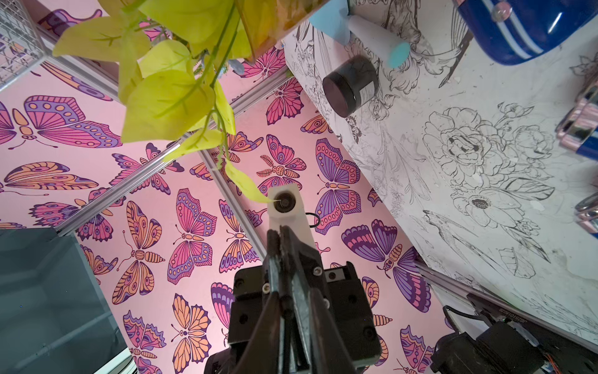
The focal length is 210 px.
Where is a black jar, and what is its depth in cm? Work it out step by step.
Pixel: (351, 86)
Edges: (338, 67), (361, 98)
Apparent size = sqrt((361 - 338)^2 + (98 - 67)^2) = 39 px
Physical size ≈ 5.6 cm
Distance = focal length * physical size / apparent size = 210 * 5.6 / 39 = 30.2 cm
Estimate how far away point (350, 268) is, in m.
0.173
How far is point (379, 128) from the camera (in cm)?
39.8
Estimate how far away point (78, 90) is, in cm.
42.5
